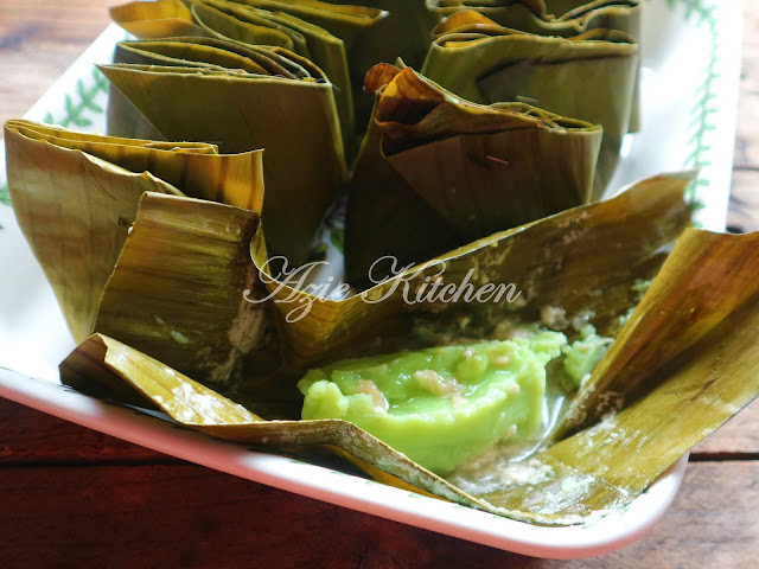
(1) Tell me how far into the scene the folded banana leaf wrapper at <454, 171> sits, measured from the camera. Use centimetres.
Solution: Maybe 30.2 centimeters.
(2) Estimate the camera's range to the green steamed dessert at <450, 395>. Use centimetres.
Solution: I'd say 27.3 centimeters.
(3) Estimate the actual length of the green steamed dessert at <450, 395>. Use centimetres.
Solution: I'd say 7.2 centimeters.
